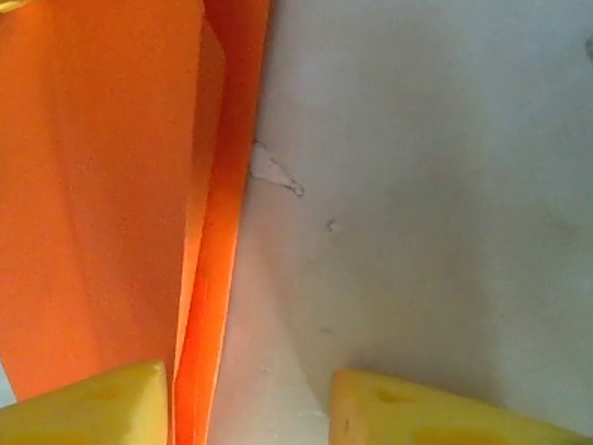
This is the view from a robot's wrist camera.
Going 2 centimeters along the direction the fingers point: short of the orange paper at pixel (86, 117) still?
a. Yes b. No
a
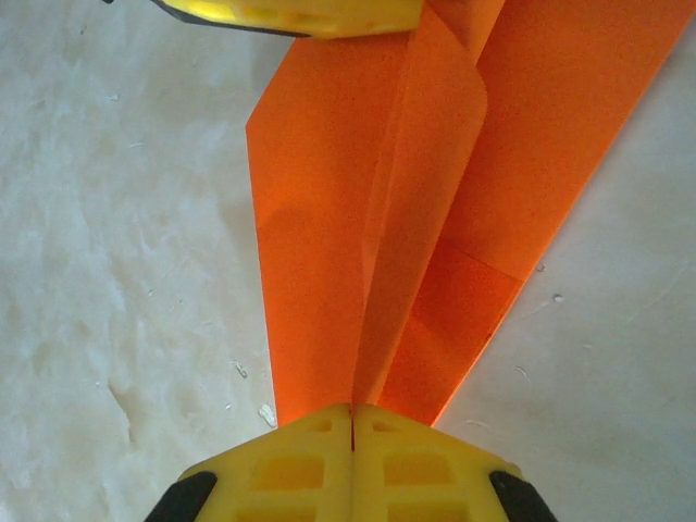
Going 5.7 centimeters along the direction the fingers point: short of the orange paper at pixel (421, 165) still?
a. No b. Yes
a
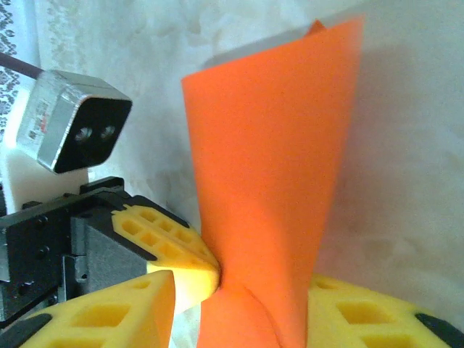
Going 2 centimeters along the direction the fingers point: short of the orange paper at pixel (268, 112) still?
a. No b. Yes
b
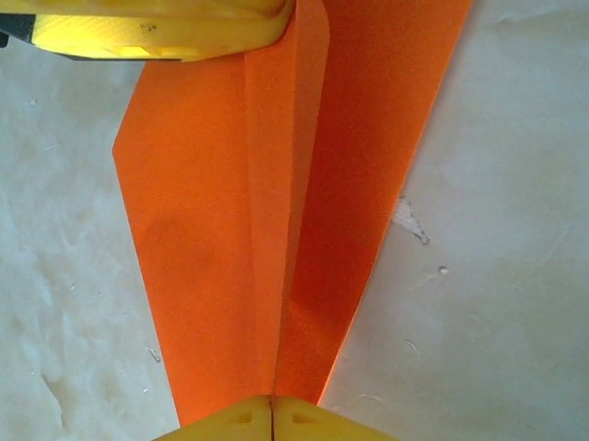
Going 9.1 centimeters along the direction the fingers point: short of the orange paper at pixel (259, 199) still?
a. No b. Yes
a
